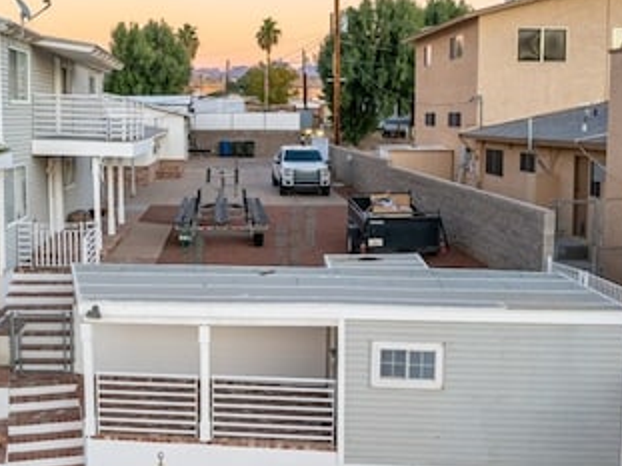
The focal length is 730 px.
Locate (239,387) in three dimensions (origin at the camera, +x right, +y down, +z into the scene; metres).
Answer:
(-1.12, 2.35, 11.30)

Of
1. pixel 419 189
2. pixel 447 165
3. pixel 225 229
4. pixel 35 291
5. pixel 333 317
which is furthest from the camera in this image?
pixel 447 165

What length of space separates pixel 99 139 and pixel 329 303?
8.50 meters

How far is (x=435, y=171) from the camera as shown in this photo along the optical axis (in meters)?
30.0

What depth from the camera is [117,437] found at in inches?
440

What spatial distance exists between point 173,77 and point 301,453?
5986 centimetres

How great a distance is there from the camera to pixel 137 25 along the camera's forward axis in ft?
218

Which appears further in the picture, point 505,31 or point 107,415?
point 505,31

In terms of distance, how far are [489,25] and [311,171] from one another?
28.4 feet

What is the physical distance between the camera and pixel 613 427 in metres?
11.1

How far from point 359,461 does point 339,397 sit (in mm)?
984

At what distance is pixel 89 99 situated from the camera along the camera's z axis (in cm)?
1673

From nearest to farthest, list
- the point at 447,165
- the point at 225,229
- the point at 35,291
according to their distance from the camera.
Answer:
the point at 35,291 < the point at 225,229 < the point at 447,165

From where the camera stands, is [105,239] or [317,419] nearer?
[317,419]

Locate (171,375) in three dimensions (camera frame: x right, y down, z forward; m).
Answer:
(-2.24, 2.26, 11.65)

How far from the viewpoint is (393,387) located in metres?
11.0

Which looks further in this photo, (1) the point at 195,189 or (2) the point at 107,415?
(1) the point at 195,189

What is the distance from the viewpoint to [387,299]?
437 inches

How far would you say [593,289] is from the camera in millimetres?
12287

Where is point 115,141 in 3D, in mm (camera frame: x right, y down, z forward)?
(-4563, -2135, 16566)

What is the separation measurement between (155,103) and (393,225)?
108 feet

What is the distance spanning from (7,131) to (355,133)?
3593 cm

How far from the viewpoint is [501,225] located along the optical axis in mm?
16854
